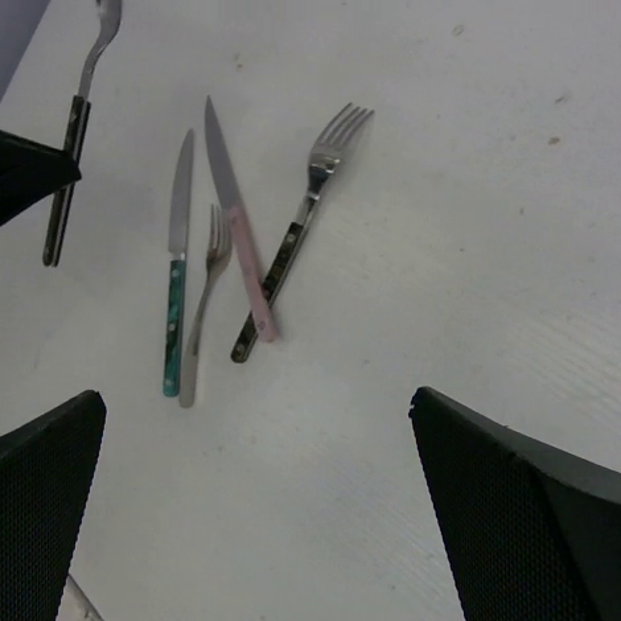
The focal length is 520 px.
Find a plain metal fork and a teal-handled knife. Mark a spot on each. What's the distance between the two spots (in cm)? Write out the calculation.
Plain metal fork: at (330, 144), depth ~ 37.4 cm
Teal-handled knife: at (181, 192), depth ~ 45.6 cm
Offset across the image ~ 12.1 cm
Depth offset = 45.6 - 37.4 = 8.2 cm
Distance = sqrt(offset across the image**2 + depth offset**2) = sqrt(12.1**2 + 8.2**2) = 14.6 cm
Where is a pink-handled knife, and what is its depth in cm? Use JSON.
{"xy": [217, 151], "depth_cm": 44.4}
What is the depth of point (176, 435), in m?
0.42
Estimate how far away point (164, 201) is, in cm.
46.4
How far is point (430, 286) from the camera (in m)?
0.34
